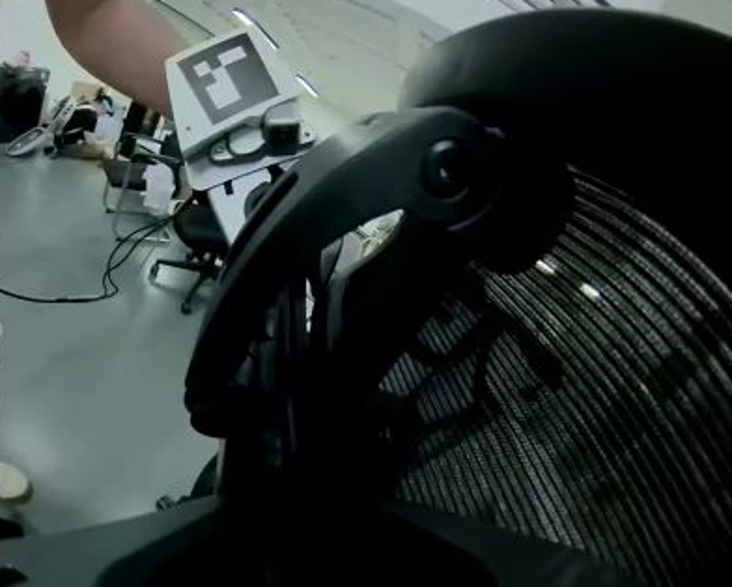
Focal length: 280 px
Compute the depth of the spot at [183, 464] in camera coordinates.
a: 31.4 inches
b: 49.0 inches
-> a
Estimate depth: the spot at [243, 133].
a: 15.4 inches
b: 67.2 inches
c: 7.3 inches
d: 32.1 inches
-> c
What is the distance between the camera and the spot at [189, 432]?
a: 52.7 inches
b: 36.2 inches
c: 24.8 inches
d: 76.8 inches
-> b
